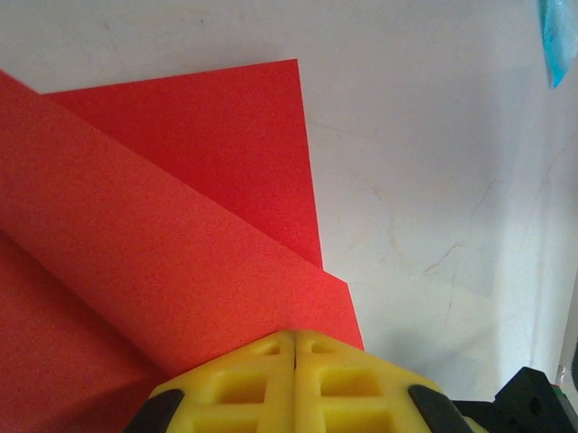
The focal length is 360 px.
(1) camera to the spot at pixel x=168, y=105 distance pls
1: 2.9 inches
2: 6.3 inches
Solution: 1: 2.9 inches
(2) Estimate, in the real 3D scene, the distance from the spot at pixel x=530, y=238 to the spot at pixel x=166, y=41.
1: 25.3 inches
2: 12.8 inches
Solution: 2: 12.8 inches
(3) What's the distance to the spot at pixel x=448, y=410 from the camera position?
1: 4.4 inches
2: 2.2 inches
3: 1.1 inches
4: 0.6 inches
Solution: 2: 2.2 inches
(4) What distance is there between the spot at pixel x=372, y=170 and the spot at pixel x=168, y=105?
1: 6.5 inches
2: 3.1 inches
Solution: 2: 3.1 inches
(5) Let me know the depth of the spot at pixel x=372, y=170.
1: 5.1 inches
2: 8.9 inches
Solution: 1: 5.1 inches
